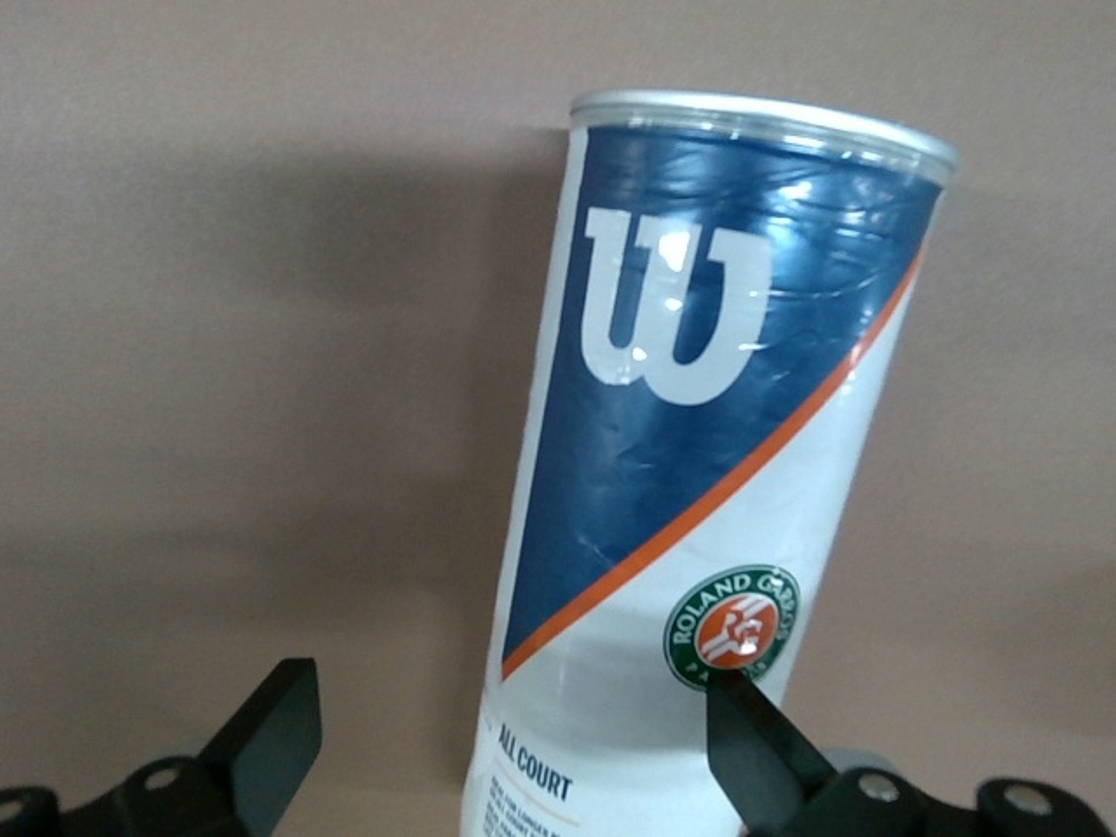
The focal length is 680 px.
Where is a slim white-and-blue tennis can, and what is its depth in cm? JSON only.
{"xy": [717, 471], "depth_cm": 12.1}
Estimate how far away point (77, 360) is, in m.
0.18
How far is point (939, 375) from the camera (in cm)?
18.3
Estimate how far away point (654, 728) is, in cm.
13.8
